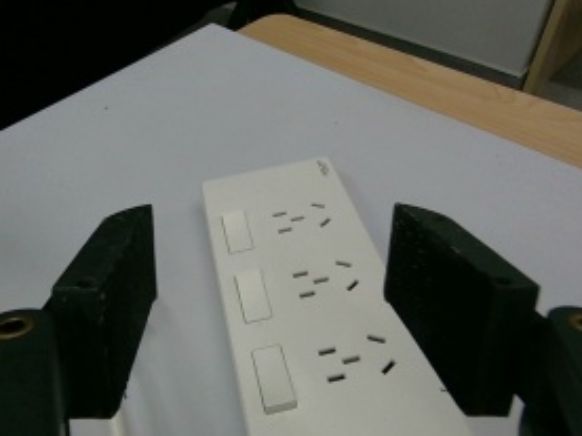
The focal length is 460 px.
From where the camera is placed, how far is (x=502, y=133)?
38.1 centimetres

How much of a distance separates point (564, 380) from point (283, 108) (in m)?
0.337

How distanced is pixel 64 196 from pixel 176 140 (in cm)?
9.7

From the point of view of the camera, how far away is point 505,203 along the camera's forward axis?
30.3 cm

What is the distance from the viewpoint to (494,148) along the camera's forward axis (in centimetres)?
33.8

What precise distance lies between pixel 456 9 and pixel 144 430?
4.670 ft

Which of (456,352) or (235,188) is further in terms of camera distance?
(235,188)

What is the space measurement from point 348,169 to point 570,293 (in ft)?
0.479

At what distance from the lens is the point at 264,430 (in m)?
0.187

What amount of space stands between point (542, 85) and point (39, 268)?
1523 mm

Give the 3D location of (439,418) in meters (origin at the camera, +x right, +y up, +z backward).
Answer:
(0.058, -0.079, -0.191)

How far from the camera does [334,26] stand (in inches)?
61.28

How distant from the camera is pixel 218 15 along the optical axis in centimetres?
122.9

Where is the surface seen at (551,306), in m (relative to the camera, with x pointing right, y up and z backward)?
(0.132, -0.045, -0.254)

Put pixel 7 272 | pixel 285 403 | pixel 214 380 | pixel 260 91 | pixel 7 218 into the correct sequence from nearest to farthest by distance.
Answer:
pixel 285 403 → pixel 214 380 → pixel 7 272 → pixel 7 218 → pixel 260 91

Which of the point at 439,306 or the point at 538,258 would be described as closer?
the point at 439,306

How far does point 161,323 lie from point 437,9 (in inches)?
54.40

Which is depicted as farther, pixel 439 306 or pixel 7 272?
pixel 7 272

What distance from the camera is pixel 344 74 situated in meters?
0.452

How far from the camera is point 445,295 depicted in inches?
3.58

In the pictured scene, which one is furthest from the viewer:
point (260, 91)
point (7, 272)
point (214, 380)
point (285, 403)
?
point (260, 91)

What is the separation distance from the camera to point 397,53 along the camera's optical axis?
0.476 metres

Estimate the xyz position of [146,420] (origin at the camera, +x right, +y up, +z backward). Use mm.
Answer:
(-69, -97, -213)
